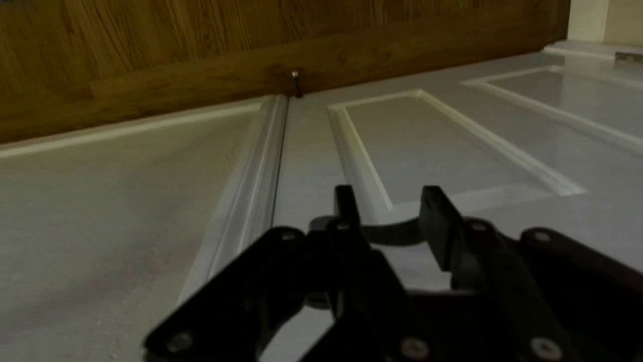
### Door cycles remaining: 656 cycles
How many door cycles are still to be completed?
There are 656 door cycles remaining.

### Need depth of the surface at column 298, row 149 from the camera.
around 0.711 m

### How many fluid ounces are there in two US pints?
Two US pints contain 32 US fluid ounces.

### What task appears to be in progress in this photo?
The gripper appears to be approaching a door, possibly to open or close it.

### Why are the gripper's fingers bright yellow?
The gripper's fingers are not bright yellow; they are black.

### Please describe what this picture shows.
A black gripper is seen in front of a pale panelled door and its trim, with a brown wood-grain surface along the top of the view.

